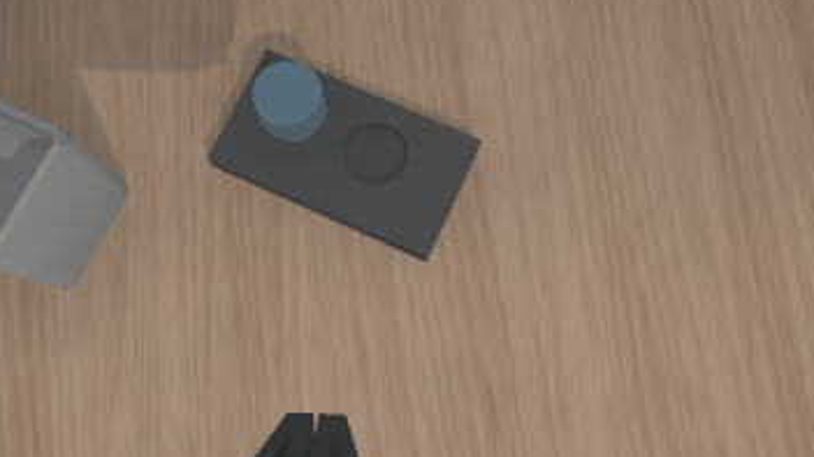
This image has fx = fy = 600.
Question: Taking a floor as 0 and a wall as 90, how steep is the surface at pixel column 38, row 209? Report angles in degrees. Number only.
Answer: 89

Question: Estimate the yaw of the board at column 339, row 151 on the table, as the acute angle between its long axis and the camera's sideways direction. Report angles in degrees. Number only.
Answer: 24

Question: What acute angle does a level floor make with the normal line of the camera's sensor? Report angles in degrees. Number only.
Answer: 75

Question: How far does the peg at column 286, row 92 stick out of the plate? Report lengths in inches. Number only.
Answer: 0.6

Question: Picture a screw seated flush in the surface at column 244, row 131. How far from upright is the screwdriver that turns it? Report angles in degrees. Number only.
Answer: 0

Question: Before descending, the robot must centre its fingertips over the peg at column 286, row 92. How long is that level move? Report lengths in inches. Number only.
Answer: 4.5

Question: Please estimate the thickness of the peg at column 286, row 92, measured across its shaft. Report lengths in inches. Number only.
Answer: 1.0

